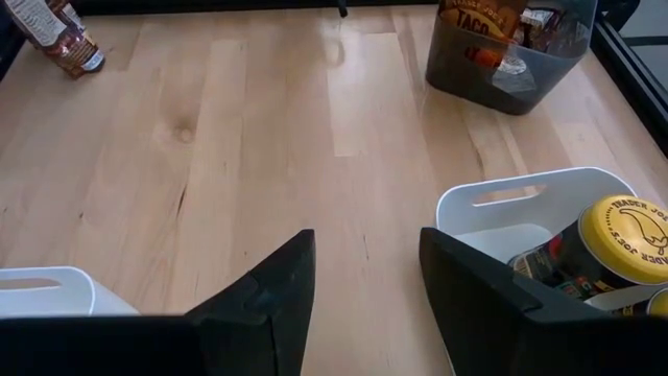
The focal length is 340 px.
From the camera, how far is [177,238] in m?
0.293

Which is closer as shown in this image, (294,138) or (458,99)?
(294,138)

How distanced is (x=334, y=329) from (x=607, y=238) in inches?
7.25

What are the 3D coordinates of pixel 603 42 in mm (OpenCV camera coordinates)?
(330, -178, 412)

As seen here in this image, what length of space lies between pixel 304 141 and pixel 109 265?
0.205m

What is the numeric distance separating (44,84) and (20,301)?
0.277m

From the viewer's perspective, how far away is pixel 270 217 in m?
0.305

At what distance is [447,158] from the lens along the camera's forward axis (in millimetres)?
339

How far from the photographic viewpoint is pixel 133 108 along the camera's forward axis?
0.369 meters

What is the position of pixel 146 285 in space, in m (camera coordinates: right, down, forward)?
(-0.152, 0.079, 0.273)

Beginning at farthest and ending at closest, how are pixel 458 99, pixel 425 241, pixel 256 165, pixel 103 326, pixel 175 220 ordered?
pixel 458 99 → pixel 256 165 → pixel 175 220 → pixel 425 241 → pixel 103 326

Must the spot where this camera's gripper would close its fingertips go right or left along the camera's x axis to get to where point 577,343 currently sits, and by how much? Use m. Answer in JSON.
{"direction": "right", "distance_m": 0.023}

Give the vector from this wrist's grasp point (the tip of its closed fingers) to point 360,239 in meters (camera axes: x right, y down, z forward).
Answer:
(0.012, 0.027, 0.186)

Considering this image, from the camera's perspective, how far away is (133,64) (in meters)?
0.405

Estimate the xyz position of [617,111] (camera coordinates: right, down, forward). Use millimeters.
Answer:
(314, -85, 373)

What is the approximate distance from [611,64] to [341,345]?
17.61 inches

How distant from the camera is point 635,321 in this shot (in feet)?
0.128

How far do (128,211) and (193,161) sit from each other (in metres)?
0.073

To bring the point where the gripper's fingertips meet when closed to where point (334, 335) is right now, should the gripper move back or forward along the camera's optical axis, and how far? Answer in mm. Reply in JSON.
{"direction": "forward", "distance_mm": 147}

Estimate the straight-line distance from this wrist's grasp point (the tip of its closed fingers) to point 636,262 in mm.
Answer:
153

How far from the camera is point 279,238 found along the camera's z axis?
0.965ft

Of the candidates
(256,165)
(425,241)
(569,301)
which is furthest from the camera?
(256,165)

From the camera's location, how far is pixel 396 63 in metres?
0.410

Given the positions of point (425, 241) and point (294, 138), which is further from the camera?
point (294, 138)

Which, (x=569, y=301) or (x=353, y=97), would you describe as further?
(x=353, y=97)

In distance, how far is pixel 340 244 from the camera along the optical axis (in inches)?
11.50
